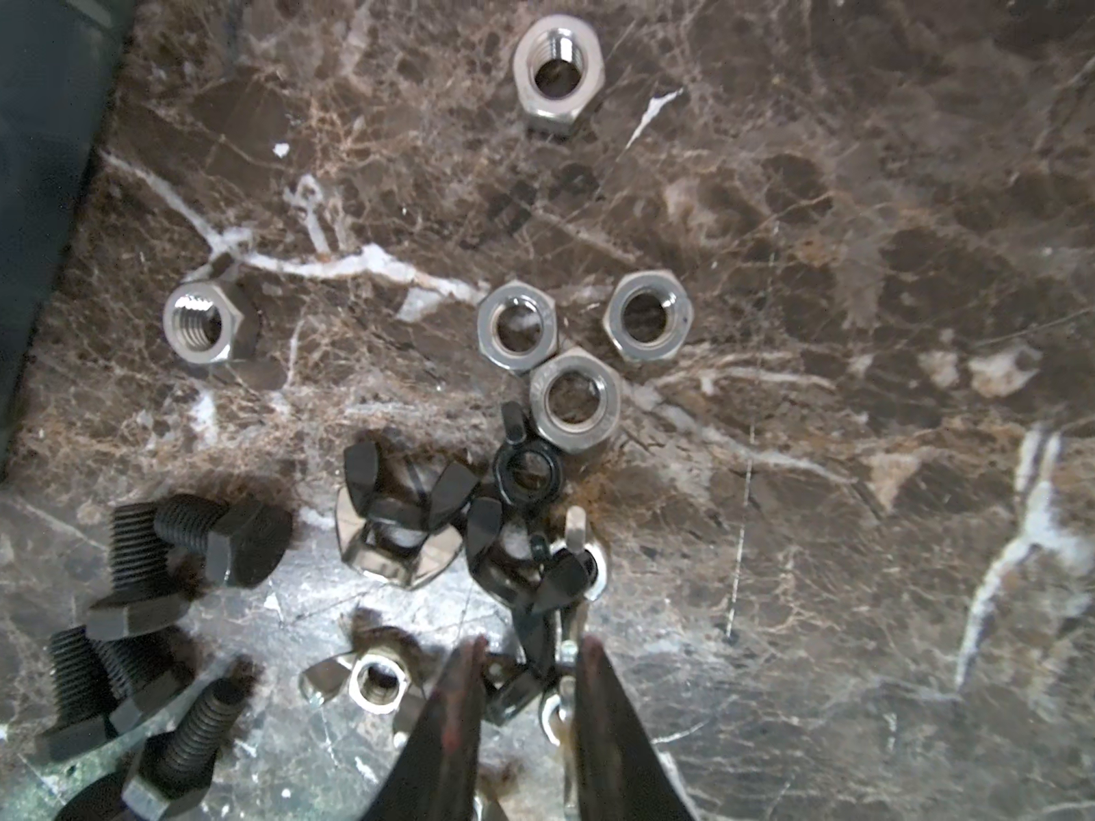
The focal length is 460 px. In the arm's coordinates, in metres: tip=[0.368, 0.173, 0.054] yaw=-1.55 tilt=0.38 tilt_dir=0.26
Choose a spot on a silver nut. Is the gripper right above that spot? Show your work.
Silver nut: at (557, 55)
Going straight down, the gripper lands at: (539, 596)
Offset right in the picture ≈ 0.004 m
Offset up in the picture ≈ 0.130 m
Picture right, in the arm's axes = (cos(yaw), sin(yaw)) = (cos(-1.55), sin(-1.55)) = (0.021, -1.000)
Picture up, in the arm's axes = (-sin(yaw), cos(yaw)) = (1.000, 0.021)
Move = offset right × picture right + offset up × picture up = 0.004 × (0.021, -1.000) + 0.130 × (1.000, 0.021) = (0.130, -0.001) m
Target = tip + move = (0.368, 0.173) + (0.130, -0.001) = (0.498, 0.172) m
Length of the move = √(0.130² + (-0.001)²) = 0.130 m
Lined up (within 0.02 m)? 0.130 ≥ 0.02, so no
